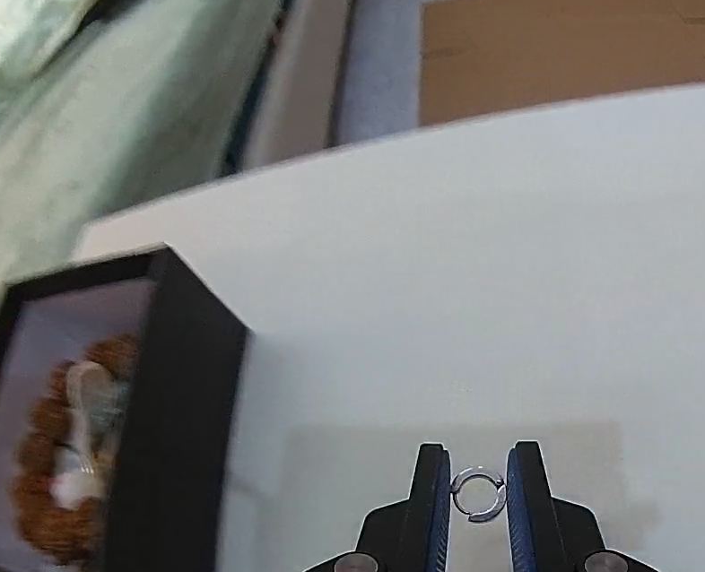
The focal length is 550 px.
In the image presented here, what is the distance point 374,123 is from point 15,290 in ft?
2.69

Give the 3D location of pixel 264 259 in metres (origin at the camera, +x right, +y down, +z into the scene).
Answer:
(-0.039, -0.012, 0.242)

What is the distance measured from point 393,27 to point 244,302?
42.69 inches

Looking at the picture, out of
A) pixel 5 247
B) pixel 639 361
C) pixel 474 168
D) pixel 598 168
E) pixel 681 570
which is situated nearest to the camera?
pixel 681 570

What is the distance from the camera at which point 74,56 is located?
1.819ft

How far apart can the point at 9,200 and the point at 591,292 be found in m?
0.46

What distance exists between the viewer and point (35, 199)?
0.39 meters

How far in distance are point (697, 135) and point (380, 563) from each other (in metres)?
0.21

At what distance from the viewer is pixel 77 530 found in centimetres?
15.8

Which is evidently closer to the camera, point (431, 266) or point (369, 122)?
point (431, 266)

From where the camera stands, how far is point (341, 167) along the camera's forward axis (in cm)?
25.7

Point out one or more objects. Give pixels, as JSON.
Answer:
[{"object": "silver ring", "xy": [477, 494]}]

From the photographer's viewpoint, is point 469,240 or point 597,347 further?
point 469,240

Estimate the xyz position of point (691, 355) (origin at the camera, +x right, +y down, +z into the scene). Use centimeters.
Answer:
(10.6, 2.1, 15.0)

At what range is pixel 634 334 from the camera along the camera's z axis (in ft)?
0.53

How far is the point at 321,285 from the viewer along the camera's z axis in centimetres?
22.2

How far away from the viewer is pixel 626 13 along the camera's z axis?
917 millimetres

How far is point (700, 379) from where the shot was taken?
0.14 metres
